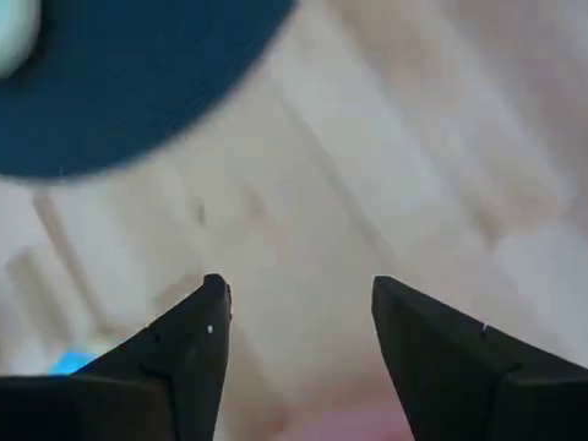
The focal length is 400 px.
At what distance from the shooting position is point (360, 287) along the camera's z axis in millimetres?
209

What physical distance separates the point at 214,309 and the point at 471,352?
0.160 ft

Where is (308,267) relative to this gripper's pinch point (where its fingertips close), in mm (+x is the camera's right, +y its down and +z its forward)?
(5, 5, 105)

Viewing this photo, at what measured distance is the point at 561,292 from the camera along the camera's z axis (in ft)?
0.629

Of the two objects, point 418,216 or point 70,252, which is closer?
point 418,216

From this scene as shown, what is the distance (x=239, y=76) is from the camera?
22.5 centimetres

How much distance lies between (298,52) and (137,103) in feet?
0.331

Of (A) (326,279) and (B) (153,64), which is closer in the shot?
(A) (326,279)

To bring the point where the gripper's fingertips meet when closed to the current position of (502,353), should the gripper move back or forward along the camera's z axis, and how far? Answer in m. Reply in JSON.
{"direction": "back", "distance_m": 0.043}

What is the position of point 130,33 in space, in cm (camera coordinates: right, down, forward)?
(-10.2, -11.6, 24.0)

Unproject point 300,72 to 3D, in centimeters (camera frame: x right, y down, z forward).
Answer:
(0.3, -8.1, 22.1)

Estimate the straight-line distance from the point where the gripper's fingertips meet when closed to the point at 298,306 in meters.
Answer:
0.108

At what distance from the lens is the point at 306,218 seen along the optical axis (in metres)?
0.216

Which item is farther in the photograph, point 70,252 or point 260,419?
point 70,252

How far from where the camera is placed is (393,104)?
0.211 meters

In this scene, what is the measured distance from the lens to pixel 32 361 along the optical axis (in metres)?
0.244

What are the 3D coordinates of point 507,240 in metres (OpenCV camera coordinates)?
(0.101, 0.010, 0.197)

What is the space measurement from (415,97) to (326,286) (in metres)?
0.107

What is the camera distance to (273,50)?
0.224 meters

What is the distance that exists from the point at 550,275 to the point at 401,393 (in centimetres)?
13.9

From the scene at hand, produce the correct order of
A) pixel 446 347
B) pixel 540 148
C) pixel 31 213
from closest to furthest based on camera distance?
1. pixel 446 347
2. pixel 540 148
3. pixel 31 213

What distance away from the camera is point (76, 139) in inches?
9.62

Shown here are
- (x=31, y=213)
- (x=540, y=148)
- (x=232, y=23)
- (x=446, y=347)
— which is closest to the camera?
(x=446, y=347)

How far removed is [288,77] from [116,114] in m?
0.109

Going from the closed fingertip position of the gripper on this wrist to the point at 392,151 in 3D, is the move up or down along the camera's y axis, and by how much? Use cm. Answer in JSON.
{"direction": "up", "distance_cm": 5.5}

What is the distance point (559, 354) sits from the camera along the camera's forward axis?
0.190 metres

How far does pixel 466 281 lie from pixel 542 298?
0.109 feet
